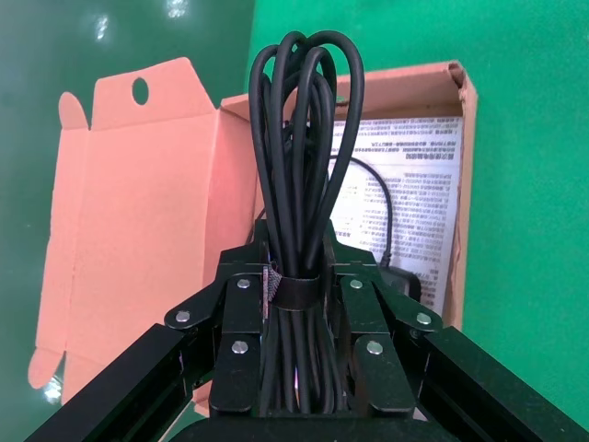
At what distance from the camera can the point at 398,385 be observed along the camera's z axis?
8.5 cm

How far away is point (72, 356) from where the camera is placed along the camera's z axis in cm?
37.7

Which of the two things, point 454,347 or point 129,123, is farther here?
point 129,123

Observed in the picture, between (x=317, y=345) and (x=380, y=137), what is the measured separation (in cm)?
17.2

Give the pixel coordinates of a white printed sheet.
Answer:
(424,167)

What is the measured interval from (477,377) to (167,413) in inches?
2.91

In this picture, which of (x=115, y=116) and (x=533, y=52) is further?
(x=115, y=116)

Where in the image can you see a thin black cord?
[389, 212]

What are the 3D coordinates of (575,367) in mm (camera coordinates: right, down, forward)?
(146, 77, 215)

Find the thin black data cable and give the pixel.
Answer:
(303, 137)

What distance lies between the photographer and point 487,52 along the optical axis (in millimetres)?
247

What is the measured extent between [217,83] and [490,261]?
0.269 m

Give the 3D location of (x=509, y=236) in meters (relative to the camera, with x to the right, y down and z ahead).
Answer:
(0.122, 0.009, 0.235)

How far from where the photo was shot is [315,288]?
0.473 feet

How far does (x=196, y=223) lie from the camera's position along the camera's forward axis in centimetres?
30.2

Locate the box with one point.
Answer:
[463, 157]

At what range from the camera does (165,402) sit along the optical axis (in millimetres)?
95

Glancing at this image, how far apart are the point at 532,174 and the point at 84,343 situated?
388 millimetres

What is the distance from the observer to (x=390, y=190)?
0.269 m

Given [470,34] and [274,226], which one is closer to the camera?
[274,226]

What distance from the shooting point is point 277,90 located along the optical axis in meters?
0.138
